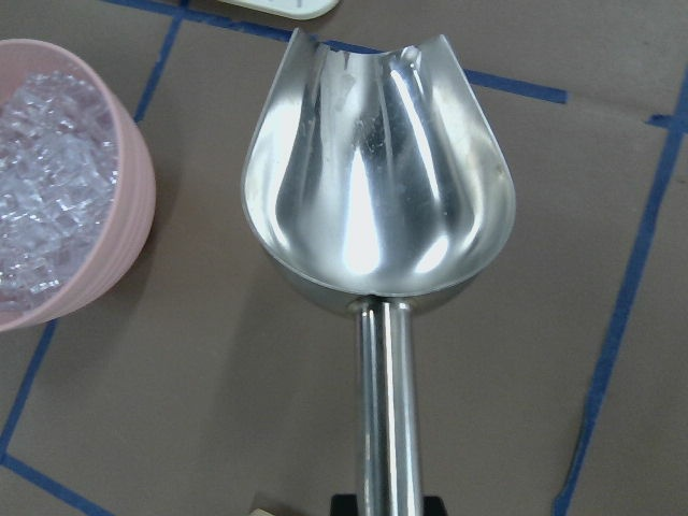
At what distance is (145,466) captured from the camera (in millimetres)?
367

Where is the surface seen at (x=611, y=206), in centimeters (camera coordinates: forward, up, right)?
(33.0, 3.3, 17.7)

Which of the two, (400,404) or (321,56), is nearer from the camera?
(400,404)

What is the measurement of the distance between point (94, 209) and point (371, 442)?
303mm

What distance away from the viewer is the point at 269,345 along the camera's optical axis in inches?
14.27

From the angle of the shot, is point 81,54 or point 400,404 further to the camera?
point 81,54

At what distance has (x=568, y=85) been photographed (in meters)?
0.348

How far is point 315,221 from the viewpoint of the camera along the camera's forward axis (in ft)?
0.520

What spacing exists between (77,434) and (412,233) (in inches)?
13.87

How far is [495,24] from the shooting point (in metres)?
0.367

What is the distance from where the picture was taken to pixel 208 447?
36.0 centimetres

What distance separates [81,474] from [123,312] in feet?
0.411

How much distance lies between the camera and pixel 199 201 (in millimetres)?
393

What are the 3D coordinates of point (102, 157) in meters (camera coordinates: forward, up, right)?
(0.345, 0.069, -0.169)

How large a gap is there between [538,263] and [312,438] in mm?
195

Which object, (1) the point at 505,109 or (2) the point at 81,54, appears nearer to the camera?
(1) the point at 505,109

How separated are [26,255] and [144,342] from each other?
10.2cm

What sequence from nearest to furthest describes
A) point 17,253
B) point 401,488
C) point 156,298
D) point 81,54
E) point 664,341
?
1. point 401,488
2. point 664,341
3. point 17,253
4. point 156,298
5. point 81,54

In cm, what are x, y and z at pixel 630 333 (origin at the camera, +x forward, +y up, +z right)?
(31.5, -4.9, 18.1)

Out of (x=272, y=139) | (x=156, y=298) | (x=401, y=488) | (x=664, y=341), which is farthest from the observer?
(x=156, y=298)

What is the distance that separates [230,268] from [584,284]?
0.819 ft

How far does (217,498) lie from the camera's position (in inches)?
13.87

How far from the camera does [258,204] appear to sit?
15.6cm
